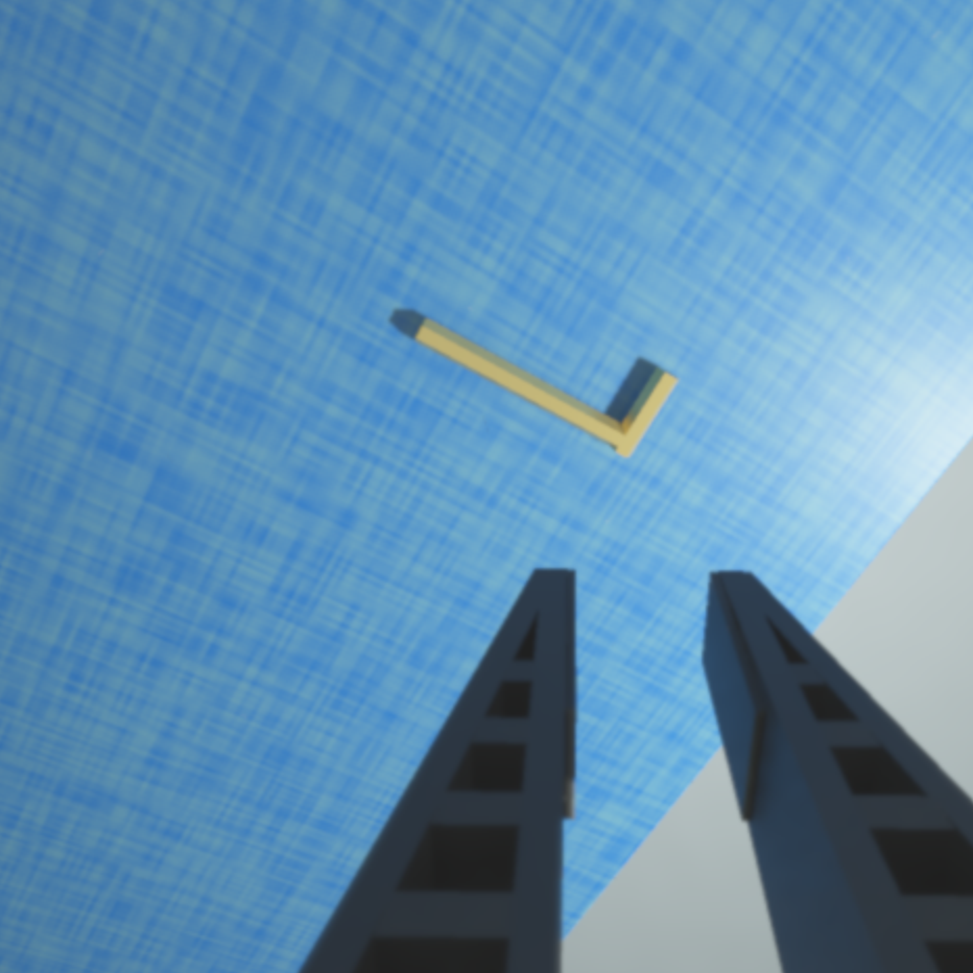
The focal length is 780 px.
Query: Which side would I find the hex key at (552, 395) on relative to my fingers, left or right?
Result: left
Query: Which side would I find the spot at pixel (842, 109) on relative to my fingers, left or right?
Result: right
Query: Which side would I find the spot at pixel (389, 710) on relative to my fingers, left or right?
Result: left
